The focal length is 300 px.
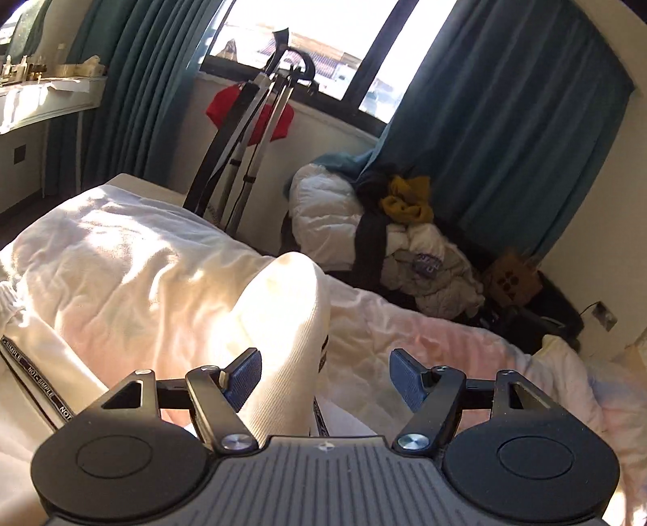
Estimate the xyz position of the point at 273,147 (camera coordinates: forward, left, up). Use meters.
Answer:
(1.326, 0.256, 0.637)

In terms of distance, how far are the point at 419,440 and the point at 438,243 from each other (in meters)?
1.084

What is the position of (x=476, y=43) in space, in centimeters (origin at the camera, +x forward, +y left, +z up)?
(96.8, -71.0, 113.0)

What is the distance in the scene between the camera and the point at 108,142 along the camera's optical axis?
116.3 cm

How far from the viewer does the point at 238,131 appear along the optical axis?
0.761 metres

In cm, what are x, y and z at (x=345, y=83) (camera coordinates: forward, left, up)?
(132.9, -9.5, 103.2)

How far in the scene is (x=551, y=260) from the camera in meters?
1.624

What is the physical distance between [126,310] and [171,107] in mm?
1307

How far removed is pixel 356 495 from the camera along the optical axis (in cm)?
4.5

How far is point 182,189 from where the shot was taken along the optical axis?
1448 millimetres

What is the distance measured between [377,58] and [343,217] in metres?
0.969

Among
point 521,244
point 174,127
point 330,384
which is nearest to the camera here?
point 330,384

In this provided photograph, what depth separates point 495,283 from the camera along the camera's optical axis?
4.967 ft

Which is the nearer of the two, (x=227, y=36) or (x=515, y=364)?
(x=515, y=364)

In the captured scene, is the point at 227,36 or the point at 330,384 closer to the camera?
the point at 330,384

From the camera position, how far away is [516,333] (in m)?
1.053

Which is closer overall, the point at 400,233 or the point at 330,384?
the point at 330,384

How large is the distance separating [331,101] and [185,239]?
1.246 m

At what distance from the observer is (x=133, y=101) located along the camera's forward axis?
42.84 inches

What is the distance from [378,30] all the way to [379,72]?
0.260 m

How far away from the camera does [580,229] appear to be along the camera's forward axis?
1.429 m

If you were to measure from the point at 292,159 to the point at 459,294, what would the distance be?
0.973 m

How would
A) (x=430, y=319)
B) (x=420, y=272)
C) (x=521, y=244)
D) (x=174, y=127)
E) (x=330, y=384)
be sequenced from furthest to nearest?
1. (x=521, y=244)
2. (x=174, y=127)
3. (x=420, y=272)
4. (x=430, y=319)
5. (x=330, y=384)
